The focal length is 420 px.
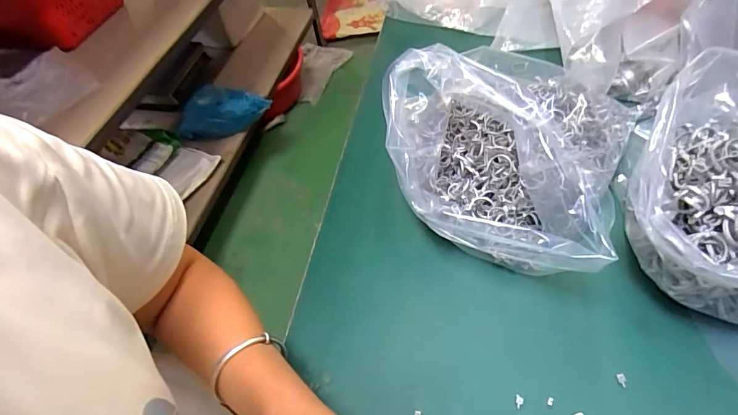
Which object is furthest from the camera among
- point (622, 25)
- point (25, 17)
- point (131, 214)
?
point (25, 17)

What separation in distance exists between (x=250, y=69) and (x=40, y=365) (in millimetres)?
1474

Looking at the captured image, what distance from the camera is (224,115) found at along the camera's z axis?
4.316 feet

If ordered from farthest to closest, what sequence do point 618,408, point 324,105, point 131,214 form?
point 324,105 > point 618,408 > point 131,214

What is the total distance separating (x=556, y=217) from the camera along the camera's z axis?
41.2 cm

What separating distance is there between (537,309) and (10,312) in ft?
1.218

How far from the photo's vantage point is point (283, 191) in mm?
1435

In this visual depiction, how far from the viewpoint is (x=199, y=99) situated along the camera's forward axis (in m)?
1.342

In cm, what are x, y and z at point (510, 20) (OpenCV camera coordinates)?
(22.1, -29.2, 65.7)

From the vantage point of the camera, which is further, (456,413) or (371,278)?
(371,278)

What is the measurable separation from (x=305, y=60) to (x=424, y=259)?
1.684 meters

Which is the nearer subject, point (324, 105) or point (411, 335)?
point (411, 335)

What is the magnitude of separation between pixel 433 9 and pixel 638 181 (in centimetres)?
48.6

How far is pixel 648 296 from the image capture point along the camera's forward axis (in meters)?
0.377

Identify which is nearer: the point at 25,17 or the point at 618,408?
the point at 618,408

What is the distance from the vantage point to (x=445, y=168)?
45.4cm

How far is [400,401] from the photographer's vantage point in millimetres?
348

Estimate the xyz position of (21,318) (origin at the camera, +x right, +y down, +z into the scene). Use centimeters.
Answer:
(-15.4, 4.9, 18.7)

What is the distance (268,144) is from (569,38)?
1.267 m

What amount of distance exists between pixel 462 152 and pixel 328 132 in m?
1.154

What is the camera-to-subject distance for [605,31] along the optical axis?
552 millimetres

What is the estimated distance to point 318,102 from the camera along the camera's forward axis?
5.670ft

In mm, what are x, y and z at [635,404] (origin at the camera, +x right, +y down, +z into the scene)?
(209, 155, 331)
